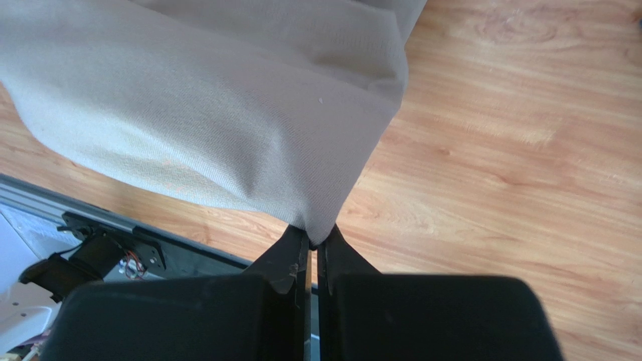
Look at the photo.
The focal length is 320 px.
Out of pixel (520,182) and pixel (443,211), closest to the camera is pixel (520,182).
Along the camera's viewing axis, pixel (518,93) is 22.5 centimeters out.
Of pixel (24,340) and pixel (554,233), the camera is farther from pixel (24,340).
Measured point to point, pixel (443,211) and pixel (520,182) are 7.0 centimeters apart.
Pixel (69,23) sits 12.7 centimeters from the camera.
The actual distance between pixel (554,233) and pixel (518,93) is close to 14.3 centimeters.
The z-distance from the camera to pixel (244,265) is 49.7 centimeters.
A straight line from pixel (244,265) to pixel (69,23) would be 41.9 centimeters long.
